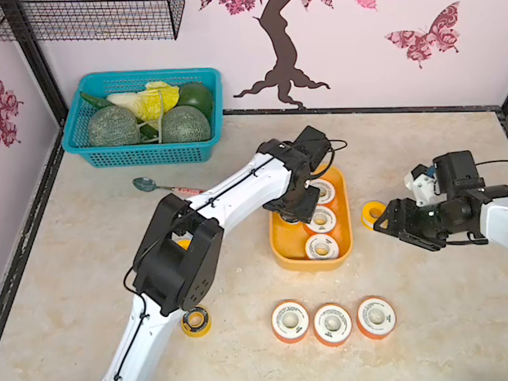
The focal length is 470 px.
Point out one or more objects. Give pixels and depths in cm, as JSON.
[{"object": "yellow white cabbage toy", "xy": [150, 104], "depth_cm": 112.8}, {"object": "dark green avocado", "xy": [190, 93], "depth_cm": 114.9}]
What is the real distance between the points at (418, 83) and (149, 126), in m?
0.69
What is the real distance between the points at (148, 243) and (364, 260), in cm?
51.2
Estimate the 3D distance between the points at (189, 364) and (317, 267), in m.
0.30
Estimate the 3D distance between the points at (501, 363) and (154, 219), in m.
0.68
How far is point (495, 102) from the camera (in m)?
1.25
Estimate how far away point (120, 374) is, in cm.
62.9
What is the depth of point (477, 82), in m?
1.22
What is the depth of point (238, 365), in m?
0.84
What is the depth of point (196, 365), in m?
0.84
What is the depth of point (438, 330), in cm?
87.9
